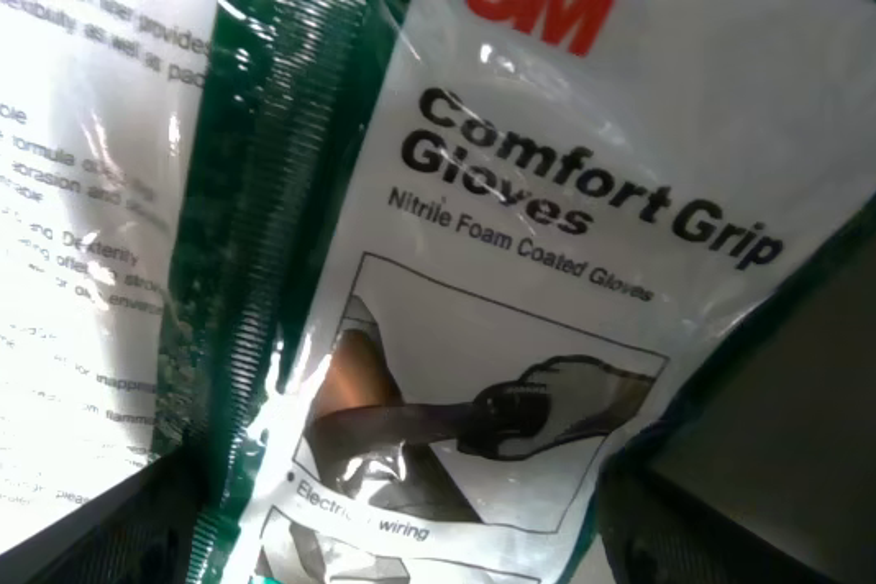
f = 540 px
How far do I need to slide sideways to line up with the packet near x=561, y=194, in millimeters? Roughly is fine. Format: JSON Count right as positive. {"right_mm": 25}
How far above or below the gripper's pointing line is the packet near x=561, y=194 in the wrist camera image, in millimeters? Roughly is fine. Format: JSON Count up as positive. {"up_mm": 52}
